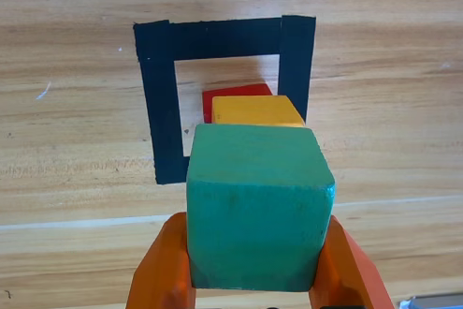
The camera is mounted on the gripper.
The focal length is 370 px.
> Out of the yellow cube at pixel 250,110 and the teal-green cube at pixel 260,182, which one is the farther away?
The yellow cube is the farther one.
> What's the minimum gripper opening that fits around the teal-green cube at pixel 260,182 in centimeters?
roughly 4 centimetres
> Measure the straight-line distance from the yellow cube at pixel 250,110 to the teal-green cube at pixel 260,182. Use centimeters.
Best guess: 8 centimetres.
